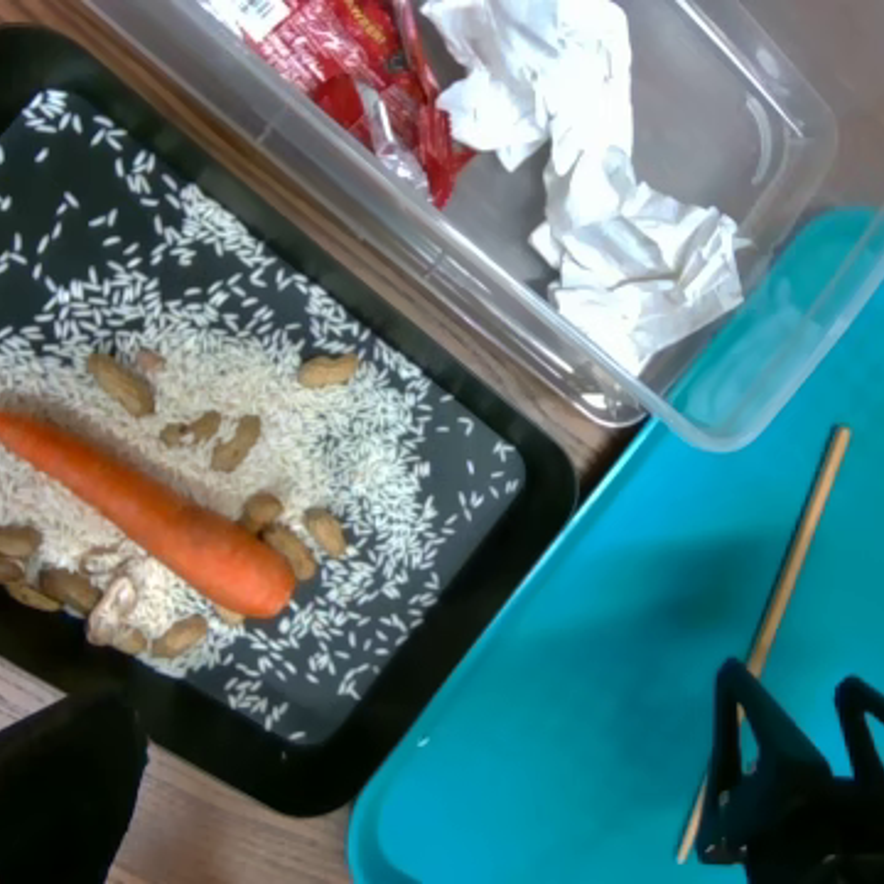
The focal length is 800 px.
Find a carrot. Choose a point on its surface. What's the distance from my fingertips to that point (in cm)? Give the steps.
Where the fingertips would meet: pixel (516, 726), depth ~ 9.5 cm
Carrot: pixel (217, 556), depth ~ 30.7 cm
Ahead = object depth - fingertip depth = 30.7 - 9.5 = 21.2 cm
Right of the fingertips ~ -11.7 cm
Down from the fingertips ~ 0.9 cm
Straight-line distance = sqrt(ahead**2 + right**2 + down**2) = sqrt(21.2**2 + (-11.7)**2 + 0.9**2) = 24.2 cm
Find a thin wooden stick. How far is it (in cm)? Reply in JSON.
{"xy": [841, 433], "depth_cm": 41.0}
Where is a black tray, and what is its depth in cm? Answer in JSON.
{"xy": [15, 62], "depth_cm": 28.2}
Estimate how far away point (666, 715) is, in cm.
40.6
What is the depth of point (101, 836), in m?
0.087
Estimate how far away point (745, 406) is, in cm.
29.3
